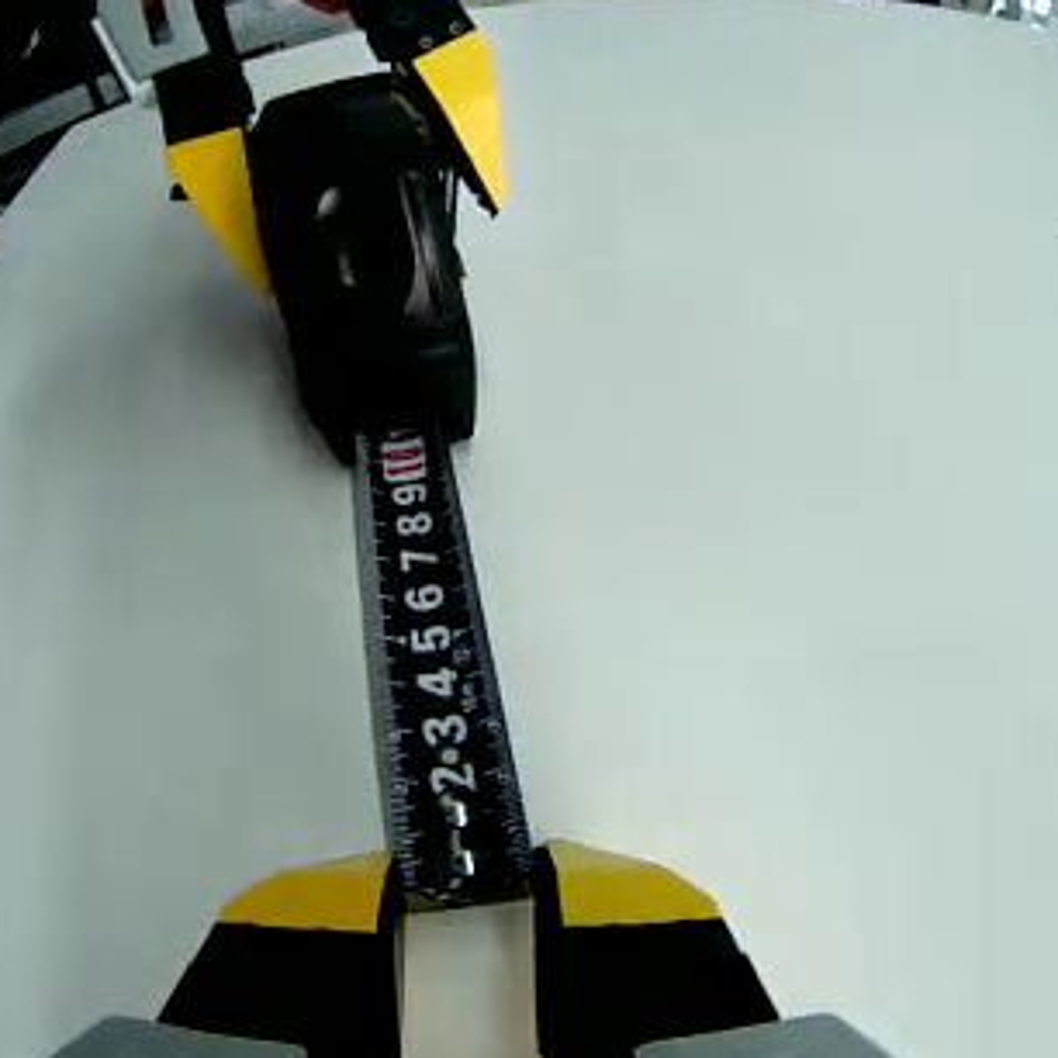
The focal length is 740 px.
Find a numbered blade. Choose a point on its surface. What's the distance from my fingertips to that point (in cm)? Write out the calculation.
Where the fingertips would meet: at (467, 843), depth ~ 12.5 cm
Numbered blade: at (461, 838), depth ~ 11.3 cm
Forward = object depth - fingertip depth = 11.3 - 12.5 = -1.2 cm
Right of the fingertips ~ -0.1 cm
Down from the fingertips ~ -0.7 cm
Total distance = sqrt(forward**2 + right**2 + down**2) = sqrt((-1.2)**2 + (-0.1)**2 + (-0.7)**2) = 1.4 cm
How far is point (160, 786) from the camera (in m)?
0.14
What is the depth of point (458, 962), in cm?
11.5
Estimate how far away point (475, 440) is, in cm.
19.5
